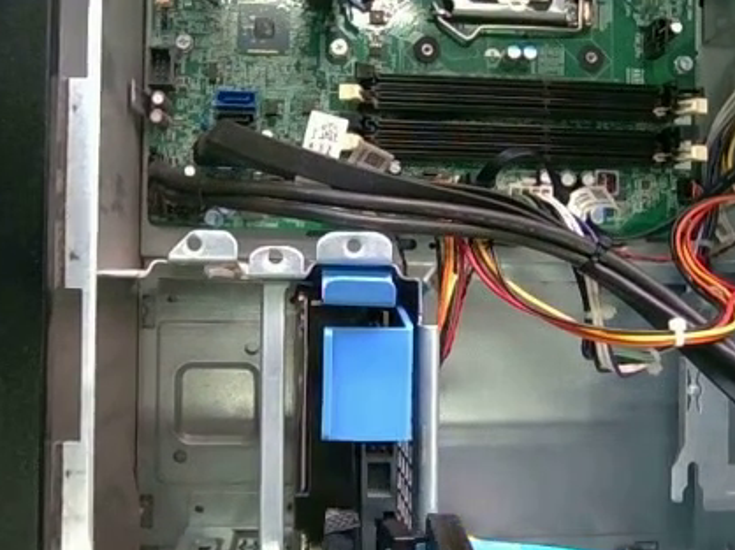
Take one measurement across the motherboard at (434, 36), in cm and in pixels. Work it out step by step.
True size ~ 24.6 cm
Edges: (148, 36), (697, 36)
Size in pixels = 697 - 148 = 549 px
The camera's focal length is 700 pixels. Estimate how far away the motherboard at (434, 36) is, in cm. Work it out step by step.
Distance = focal length * true size / size in pixels = 700 * 24.6 / 549 = 31.4 cm
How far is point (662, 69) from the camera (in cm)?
31.4
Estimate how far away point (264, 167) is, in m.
0.24
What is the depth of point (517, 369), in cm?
32.3
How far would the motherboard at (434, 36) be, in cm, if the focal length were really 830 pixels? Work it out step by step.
Distance = focal length * true size / size in pixels = 830 * 24.6 / 549 = 37.2 cm
